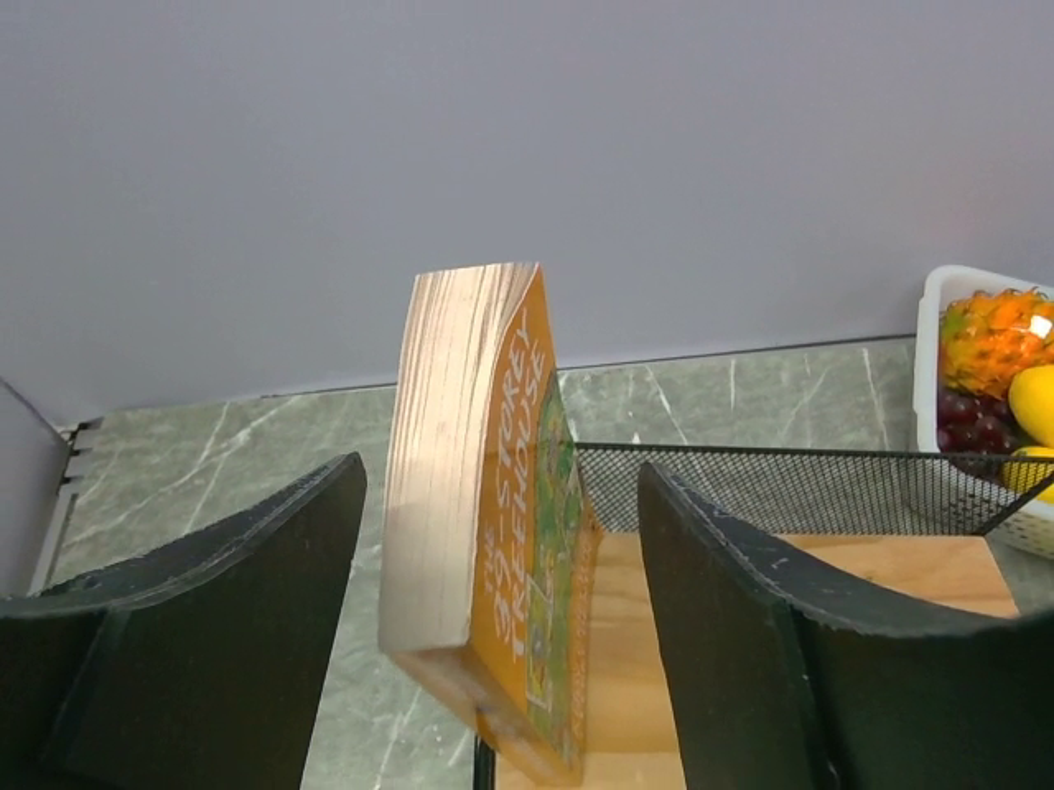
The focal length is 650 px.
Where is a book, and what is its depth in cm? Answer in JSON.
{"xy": [491, 527], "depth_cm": 16.7}
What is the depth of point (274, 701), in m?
0.100
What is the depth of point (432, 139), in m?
0.440
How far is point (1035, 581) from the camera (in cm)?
53.8
